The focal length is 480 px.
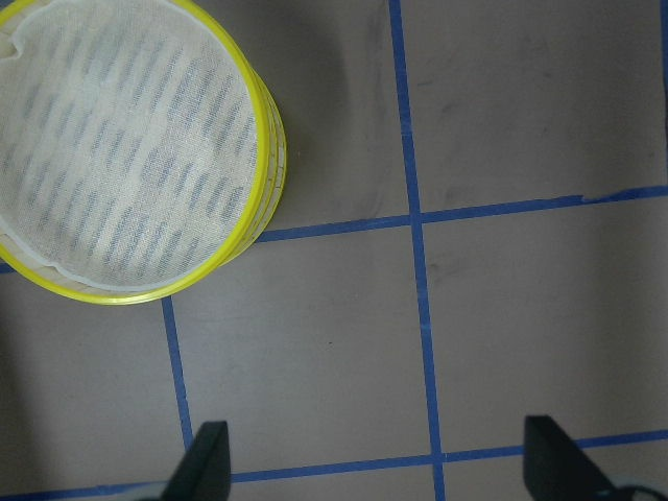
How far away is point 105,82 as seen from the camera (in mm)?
350

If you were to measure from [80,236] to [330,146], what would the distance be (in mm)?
219

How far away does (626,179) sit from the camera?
1.442 feet

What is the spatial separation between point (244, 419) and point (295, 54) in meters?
0.349

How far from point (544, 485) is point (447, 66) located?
377mm

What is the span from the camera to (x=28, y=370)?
1.553ft

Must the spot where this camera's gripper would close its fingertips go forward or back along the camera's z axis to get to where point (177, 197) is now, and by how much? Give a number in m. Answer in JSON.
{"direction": "forward", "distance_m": 0.201}

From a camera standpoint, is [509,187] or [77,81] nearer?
[77,81]

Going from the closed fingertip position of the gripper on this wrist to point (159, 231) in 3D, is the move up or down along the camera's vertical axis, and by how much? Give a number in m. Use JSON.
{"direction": "up", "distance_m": 0.072}

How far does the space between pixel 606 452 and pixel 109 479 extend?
50.0 cm

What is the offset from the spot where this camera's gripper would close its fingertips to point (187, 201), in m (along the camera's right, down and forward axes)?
(-0.125, -0.094, 0.201)

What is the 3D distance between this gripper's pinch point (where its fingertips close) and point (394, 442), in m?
0.346

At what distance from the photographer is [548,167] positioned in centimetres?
43.9

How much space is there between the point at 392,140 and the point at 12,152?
0.305 meters

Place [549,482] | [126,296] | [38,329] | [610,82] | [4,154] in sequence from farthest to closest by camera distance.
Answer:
[38,329]
[610,82]
[4,154]
[126,296]
[549,482]

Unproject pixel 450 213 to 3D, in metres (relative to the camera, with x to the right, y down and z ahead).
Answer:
(0.102, -0.031, 0.446)

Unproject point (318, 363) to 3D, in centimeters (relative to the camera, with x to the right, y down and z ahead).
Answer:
(-2.1, 11.3, 46.8)

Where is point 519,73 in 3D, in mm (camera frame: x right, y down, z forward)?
(159, -155, 429)

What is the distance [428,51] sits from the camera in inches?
16.85

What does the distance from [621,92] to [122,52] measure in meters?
0.417

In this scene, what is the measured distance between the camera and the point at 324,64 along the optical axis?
43.1 centimetres

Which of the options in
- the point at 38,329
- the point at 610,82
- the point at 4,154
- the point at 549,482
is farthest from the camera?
the point at 38,329

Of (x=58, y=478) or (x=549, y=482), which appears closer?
(x=549, y=482)

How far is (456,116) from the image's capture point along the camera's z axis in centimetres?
43.5

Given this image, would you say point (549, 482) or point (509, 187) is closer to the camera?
point (549, 482)

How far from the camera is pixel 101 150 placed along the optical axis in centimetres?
35.7

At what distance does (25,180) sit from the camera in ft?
1.180
